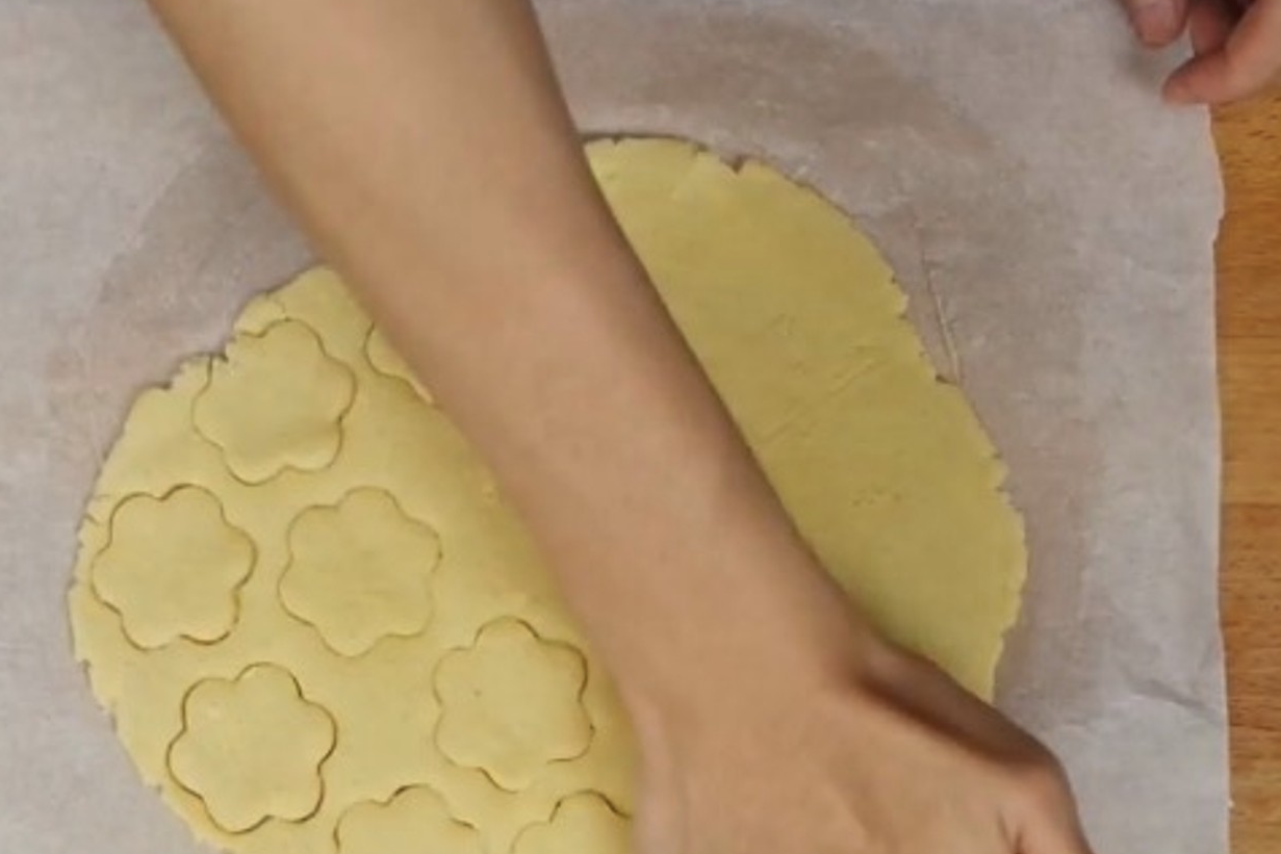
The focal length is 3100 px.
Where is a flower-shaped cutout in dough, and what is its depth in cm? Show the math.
Location: (252, 748)
Endpoints: (205, 678), (301, 820)
Apparent size = sqrt((301 - 205)**2 + (820 - 678)**2) = 171 px
Real size ~ 4.5 cm
Distance = focal length * real size / apparent size = 3100 * 4.5 / 171 = 81.6 cm
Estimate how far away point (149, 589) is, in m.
0.83
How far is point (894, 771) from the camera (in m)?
0.76
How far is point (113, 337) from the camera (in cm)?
83.9
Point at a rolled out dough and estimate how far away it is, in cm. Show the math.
Location: (442, 616)
Endpoints: (164, 792), (919, 344)
Apparent size = sqrt((919 - 164)**2 + (792 - 344)**2) = 878 px
Real size ~ 23.4 cm
Distance = focal length * real size / apparent size = 3100 * 23.4 / 878 = 82.6 cm
